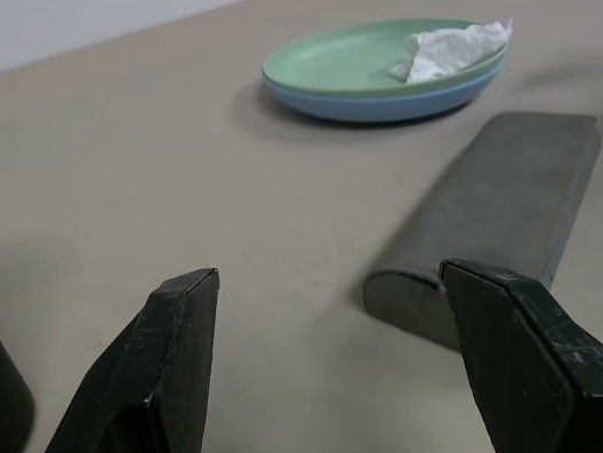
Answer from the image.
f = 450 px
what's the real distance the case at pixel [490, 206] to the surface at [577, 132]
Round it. 9 centimeters.
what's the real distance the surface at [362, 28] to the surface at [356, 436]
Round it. 40 centimeters.
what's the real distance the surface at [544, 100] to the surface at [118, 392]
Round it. 34 centimeters.
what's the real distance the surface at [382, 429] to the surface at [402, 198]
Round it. 13 centimeters.
